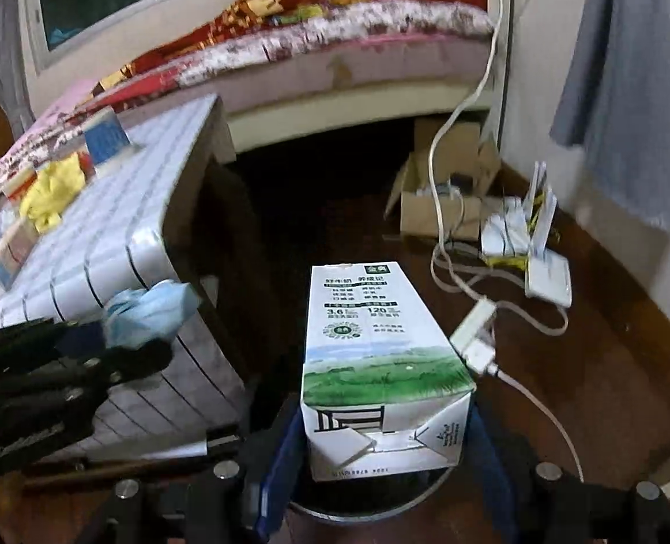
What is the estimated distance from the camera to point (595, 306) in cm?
62.4

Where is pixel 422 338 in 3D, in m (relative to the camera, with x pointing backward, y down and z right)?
(-0.121, 0.023, 0.031)

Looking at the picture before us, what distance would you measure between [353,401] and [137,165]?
426 mm

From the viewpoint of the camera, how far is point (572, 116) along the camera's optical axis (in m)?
0.465

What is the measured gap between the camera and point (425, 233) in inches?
33.13

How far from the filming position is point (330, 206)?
103.3 centimetres

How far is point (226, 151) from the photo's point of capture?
2.324 feet

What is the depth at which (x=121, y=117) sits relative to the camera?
25.35 inches

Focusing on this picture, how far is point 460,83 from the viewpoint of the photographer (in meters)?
0.797

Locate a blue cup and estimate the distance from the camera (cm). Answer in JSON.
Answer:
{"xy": [105, 137], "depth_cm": 38.8}

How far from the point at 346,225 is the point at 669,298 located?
0.809 metres

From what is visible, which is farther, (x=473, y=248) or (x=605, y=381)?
(x=473, y=248)

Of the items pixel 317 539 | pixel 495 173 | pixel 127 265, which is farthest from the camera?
pixel 495 173

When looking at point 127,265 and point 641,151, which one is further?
point 641,151

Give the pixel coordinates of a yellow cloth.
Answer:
(50, 192)

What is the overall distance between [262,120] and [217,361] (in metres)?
0.615

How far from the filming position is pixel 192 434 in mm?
437

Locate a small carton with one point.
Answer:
(10, 252)

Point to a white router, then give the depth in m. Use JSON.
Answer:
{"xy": [534, 252], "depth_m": 0.697}

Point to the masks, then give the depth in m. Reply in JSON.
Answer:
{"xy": [151, 313], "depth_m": 0.154}

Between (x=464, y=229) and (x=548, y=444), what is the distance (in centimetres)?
52.6

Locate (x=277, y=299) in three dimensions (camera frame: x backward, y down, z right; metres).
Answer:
(-0.785, 0.059, -0.130)
